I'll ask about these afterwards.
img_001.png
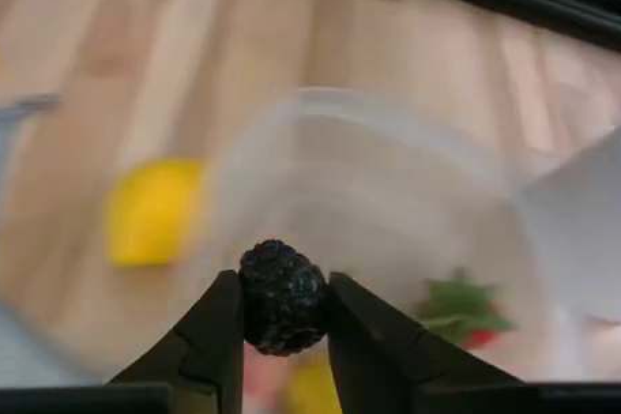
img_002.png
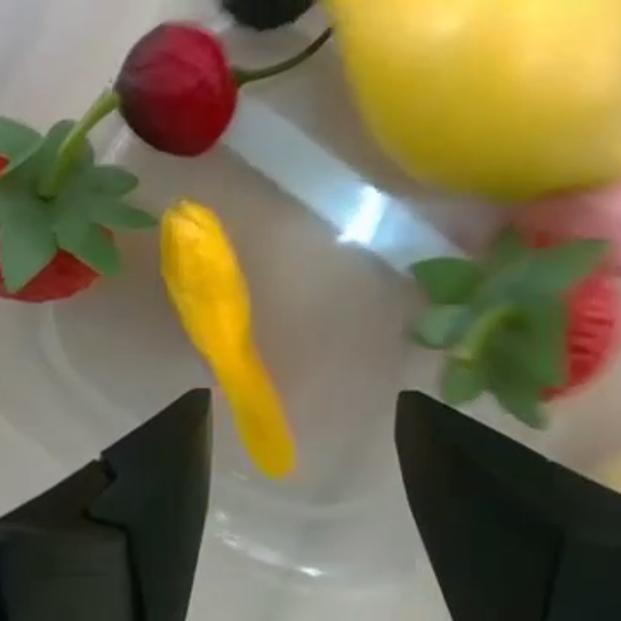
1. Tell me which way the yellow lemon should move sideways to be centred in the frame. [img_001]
right
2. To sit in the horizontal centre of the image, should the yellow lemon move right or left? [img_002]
left
